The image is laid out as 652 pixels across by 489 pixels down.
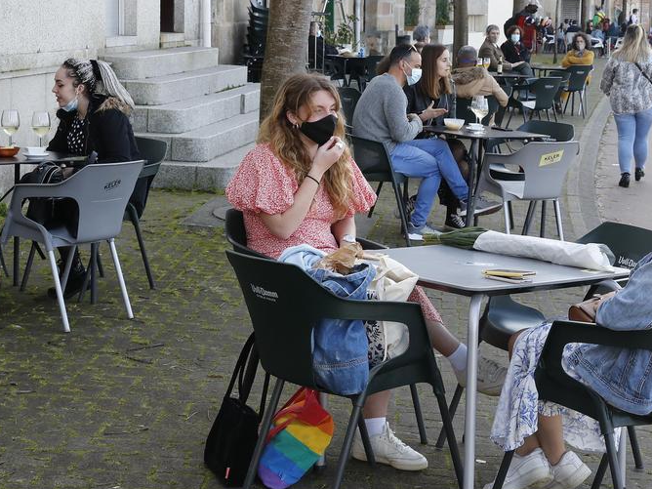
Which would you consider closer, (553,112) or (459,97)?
(459,97)

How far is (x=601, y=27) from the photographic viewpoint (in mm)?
50060

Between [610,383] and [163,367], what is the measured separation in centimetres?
262

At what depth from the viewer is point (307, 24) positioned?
974 centimetres

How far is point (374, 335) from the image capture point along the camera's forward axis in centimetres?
409

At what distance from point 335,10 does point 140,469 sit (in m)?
21.6

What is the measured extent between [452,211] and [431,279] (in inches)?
229

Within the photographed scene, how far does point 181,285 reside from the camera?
24.8 feet

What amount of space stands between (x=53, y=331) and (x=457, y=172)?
12.7 feet

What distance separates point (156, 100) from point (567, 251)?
28.2 ft

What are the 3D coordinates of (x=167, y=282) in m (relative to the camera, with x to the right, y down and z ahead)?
(-0.96, 0.23, 7.62)

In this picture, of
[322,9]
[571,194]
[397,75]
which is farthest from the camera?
[322,9]

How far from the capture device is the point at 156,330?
6.53 metres

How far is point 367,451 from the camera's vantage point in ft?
15.2

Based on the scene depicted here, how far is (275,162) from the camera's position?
192 inches

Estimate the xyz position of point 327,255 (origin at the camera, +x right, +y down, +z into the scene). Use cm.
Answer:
(1, 4, 415)

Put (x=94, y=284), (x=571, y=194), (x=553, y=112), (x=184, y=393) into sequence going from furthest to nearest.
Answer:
(x=553, y=112) → (x=571, y=194) → (x=94, y=284) → (x=184, y=393)

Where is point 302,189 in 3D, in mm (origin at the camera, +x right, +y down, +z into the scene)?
(-92, -211, 4846)

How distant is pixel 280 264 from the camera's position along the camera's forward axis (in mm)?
3876

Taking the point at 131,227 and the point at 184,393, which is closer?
the point at 184,393

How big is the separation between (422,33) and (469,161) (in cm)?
1169

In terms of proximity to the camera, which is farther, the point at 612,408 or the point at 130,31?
the point at 130,31

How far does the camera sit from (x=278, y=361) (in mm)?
4110
